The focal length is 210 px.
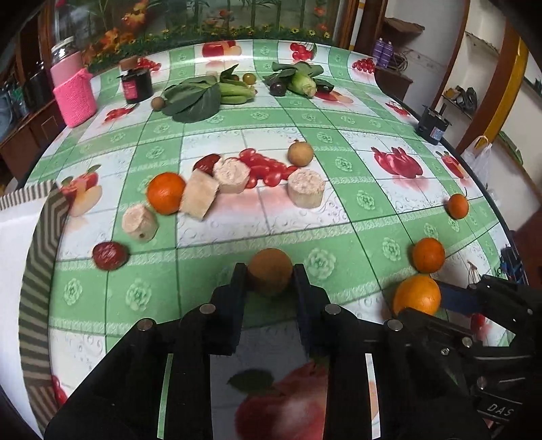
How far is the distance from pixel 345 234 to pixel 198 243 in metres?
0.111

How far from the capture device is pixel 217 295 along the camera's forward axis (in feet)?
0.298

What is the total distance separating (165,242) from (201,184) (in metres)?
0.049

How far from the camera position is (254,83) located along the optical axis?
331mm

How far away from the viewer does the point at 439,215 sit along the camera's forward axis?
185 mm

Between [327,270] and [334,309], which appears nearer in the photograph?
[334,309]

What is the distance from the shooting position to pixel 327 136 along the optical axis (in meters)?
0.236

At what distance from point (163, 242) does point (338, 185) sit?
15.9cm

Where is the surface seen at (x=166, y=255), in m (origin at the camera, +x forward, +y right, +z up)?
(0.133, -0.071, -0.024)

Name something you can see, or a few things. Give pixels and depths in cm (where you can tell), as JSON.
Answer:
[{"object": "green checked tablecloth", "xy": [355, 237], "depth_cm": 15.6}, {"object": "small round brown fruit", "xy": [269, 265], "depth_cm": 11.0}, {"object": "pink-sleeved jar", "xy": [73, 98]}, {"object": "red date", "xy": [110, 255], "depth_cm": 11.2}]

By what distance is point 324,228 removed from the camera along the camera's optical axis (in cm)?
15.8

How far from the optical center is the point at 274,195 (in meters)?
0.172

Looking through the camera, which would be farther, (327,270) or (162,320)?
(327,270)

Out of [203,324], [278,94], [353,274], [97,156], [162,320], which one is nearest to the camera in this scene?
[203,324]

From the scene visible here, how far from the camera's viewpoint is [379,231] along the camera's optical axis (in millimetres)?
162

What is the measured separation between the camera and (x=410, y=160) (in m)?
0.240

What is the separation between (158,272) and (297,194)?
11.6cm

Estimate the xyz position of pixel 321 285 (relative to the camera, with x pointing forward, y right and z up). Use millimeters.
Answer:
(131, 35, -43)
